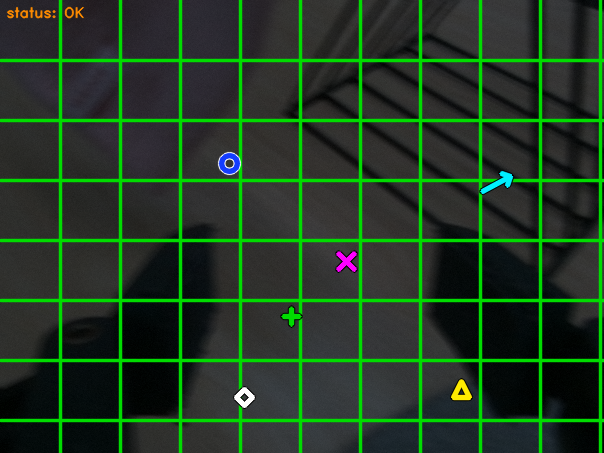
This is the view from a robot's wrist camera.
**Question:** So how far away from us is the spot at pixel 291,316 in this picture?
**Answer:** About 20.5 cm.

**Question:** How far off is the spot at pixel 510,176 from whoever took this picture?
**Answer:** About 25.5 cm.

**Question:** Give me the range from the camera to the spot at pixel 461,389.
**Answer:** About 17.7 cm.

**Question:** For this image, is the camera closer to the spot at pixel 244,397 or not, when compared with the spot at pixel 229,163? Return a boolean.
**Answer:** True

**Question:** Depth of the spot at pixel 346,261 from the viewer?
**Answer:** About 22.3 cm.

